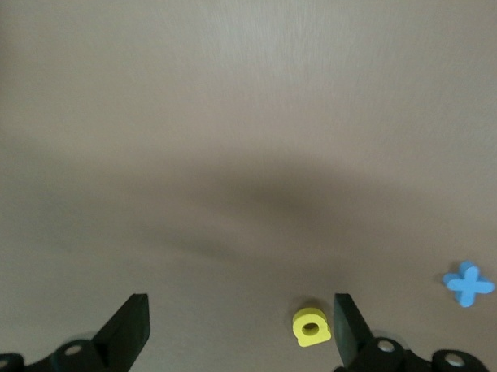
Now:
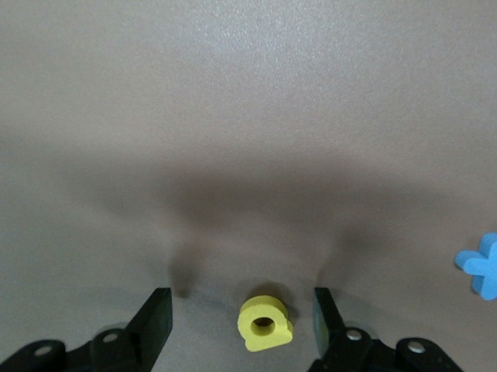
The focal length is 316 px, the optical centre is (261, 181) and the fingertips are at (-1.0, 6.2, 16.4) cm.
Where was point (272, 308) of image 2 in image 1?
[316, 316]
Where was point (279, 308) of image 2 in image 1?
[321, 316]
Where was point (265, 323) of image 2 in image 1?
[311, 326]
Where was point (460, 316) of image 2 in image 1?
[447, 318]
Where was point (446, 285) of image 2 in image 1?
[437, 297]
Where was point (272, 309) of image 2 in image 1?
[317, 317]
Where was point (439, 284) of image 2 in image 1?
[431, 296]
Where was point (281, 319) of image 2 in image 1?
[323, 324]
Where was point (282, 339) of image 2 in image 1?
[324, 338]
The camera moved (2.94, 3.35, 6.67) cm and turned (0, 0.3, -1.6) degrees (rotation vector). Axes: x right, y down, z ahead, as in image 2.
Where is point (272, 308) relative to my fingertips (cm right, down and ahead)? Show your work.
Same point in image 1: (316, 316)
Lens distortion: small
With the camera's turn undone = (316, 316) rotated by (0, -0.3, 1.6) degrees = (311, 317)
Parallax in x = 311 − 272 = 39 px
Pixels from centre = 311 − 261 = 50 px
Depth = (focal length × move right − pixels from centre × move ahead) / parallax = (316 × 2.94 − 50 × 6.67) / 39 = (929.04 − 333.5) / 39 = 595.54 / 39 = 15.3 cm
Right of the camera = (x − centre x) × depth / focal length = (272 − 261) × 15.3 / 316 = 0.5 cm
Down from the camera = (y − centre y) × depth / focal length = (308 − 181) × 15.3 / 316 = 6.1 cm
From the fingertips = (right, down, depth) − fingertips = (0.5, 6.1, 15.3) − (-1.0, 6.2, 16.4) = (1.5, -0.1, -1.1) cm
If I closed now, would that point be between the fingertips? yes
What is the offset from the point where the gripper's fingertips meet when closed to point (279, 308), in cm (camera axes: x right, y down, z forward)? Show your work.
Same point in image 1: (321, 316)
Lens distortion: small
With the camera's turn undone = (321, 316) rotated by (0, -0.3, 1.6) degrees = (316, 317)
Parallax in x = 316 − 279 = 37 px
Pixels from centre = 316 − 261 = 55 px
Depth = (focal length × move right − pixels from centre × move ahead) / parallax = (316 × 2.94 − 55 × 6.67) / 37 = (929.04 − 366.85) / 37 = 562.19 / 37 = 15.2 cm
Right of the camera = (x − centre x) × depth / focal length = (279 − 261) × 15.2 / 316 = 0.9 cm
Down from the camera = (y − centre y) × depth / focal length = (308 − 181) × 15.2 / 316 = 6.1 cm
From the fingertips = (right, down, depth) − fingertips = (0.9, 6.1, 15.2) − (-1.0, 6.2, 16.4) = (1.9, -0.1, -1.2) cm
If I closed now, would that point be between the fingertips? yes
